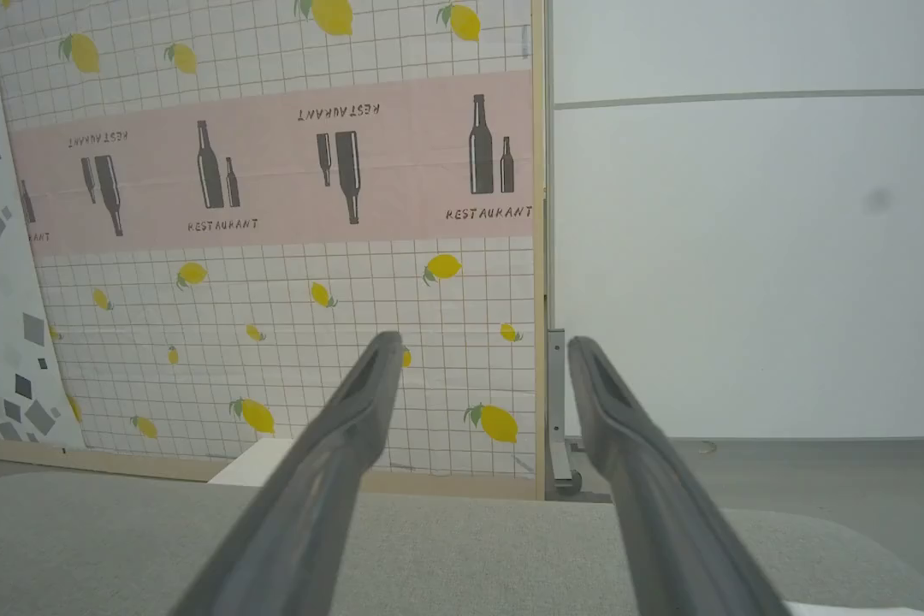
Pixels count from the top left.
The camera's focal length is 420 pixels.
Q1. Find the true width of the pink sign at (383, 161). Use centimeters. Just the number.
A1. 30.7

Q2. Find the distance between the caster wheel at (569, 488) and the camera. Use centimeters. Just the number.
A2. 94.3

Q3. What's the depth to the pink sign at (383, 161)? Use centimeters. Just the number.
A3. 86.6

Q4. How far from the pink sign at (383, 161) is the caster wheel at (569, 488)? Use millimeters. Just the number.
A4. 815

